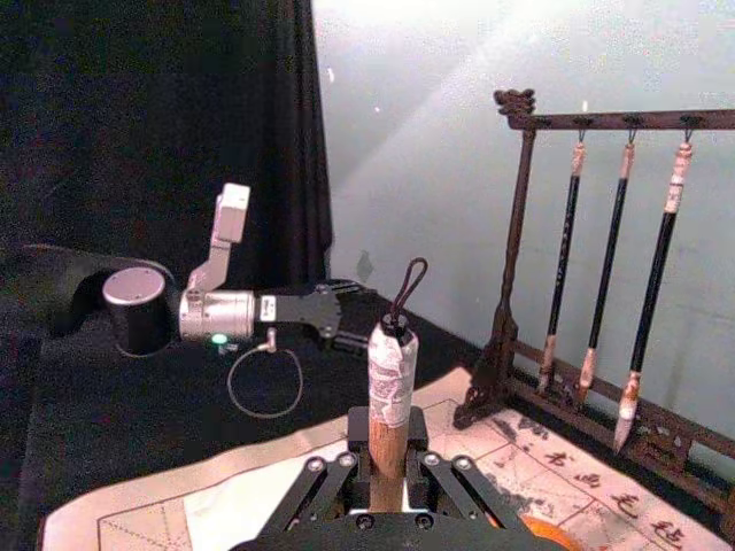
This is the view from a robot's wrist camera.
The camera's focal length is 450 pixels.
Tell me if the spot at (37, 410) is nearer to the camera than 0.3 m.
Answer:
no
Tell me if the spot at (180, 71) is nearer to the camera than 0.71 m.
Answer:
no
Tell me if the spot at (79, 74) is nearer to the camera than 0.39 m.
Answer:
no
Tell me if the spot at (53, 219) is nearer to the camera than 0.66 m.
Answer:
no
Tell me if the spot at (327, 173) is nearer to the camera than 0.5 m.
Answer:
no
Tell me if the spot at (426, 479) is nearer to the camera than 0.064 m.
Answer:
no
